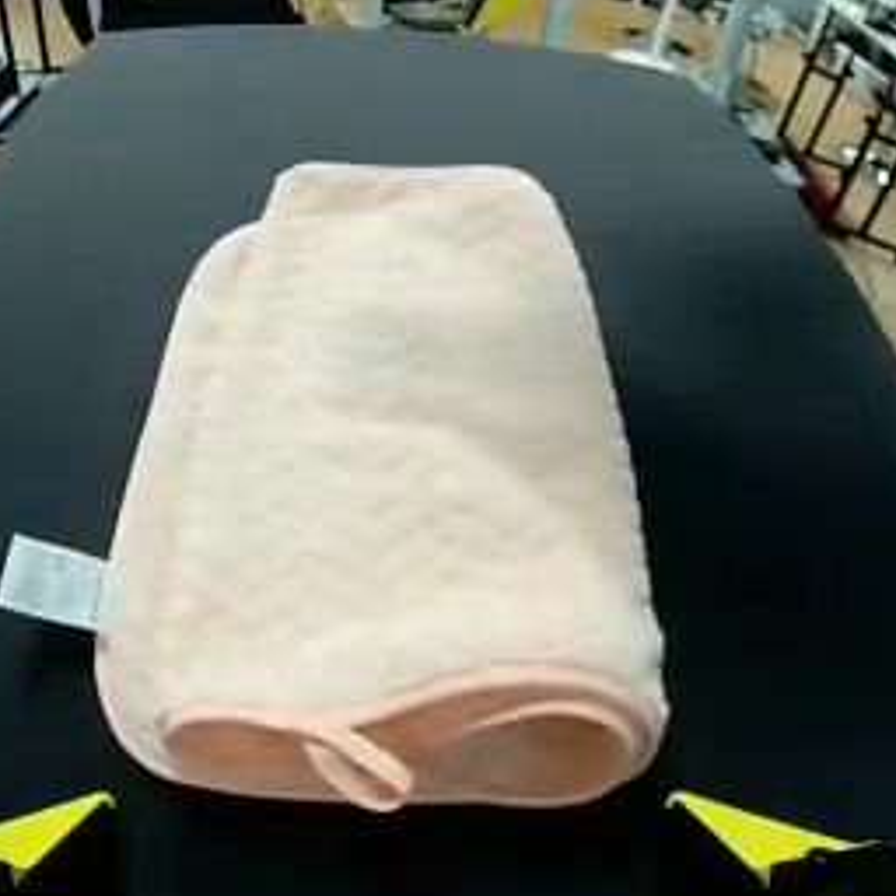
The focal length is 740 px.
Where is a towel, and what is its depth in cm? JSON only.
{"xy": [376, 603], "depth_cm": 24.0}
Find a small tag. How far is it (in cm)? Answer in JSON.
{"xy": [50, 586], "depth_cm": 26.7}
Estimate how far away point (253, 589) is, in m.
0.247
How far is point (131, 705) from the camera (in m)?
0.251
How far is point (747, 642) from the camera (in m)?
0.298
